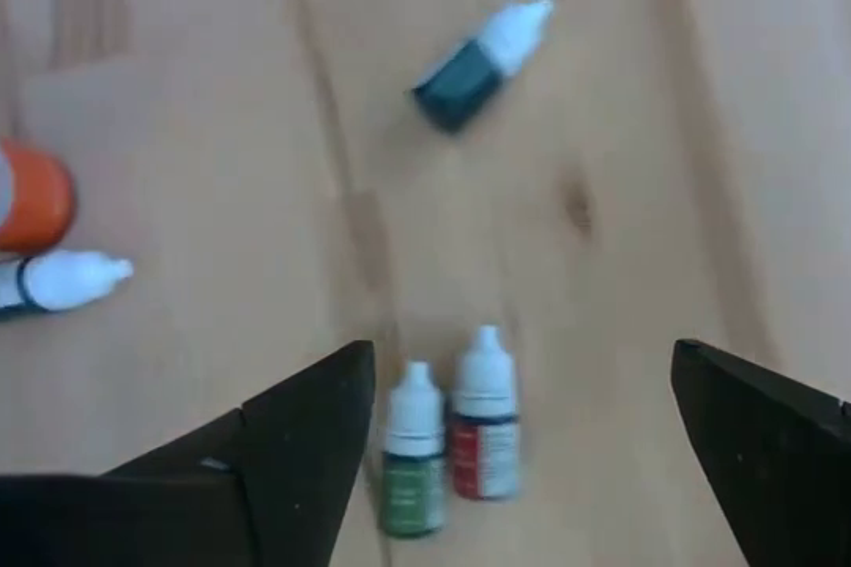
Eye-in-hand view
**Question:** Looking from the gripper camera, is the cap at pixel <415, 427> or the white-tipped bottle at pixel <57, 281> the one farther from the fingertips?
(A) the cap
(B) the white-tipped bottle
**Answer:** B

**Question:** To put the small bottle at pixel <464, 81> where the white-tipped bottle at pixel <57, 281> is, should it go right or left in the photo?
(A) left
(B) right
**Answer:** A

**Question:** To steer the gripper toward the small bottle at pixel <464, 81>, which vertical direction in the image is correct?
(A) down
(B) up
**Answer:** B

